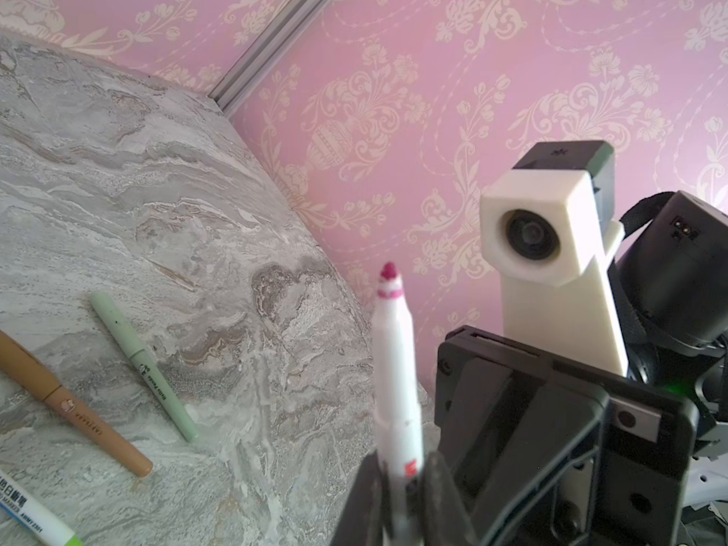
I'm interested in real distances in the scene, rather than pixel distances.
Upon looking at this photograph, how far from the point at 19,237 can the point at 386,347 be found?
37.4 cm

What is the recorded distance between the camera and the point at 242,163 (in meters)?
0.671

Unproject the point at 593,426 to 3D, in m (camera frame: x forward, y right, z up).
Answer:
(0.121, 0.076, -0.047)

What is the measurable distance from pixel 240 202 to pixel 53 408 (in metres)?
0.370

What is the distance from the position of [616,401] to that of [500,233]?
7.2 cm

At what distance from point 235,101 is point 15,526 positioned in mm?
697

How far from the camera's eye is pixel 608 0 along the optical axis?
552 millimetres

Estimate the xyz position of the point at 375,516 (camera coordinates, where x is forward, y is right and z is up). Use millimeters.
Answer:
(75, 3, -43)

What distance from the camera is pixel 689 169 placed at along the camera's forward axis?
22.02 inches

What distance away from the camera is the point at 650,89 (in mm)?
556

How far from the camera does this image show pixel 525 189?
117 mm

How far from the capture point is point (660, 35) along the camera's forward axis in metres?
0.539

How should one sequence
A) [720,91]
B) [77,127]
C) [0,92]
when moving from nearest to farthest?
[0,92] → [77,127] → [720,91]

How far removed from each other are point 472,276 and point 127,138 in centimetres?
55.5

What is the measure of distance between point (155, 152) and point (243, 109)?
0.314m

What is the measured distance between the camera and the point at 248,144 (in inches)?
31.42

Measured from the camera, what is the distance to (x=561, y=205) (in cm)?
10.7

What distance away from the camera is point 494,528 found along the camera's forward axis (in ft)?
0.350

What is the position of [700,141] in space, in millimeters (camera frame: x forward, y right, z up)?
(547, 539, 197)

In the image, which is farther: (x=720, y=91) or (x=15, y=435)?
(x=720, y=91)

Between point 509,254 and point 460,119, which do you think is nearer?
point 509,254

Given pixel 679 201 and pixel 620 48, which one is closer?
pixel 679 201

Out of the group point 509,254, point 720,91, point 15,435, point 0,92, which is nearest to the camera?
point 509,254
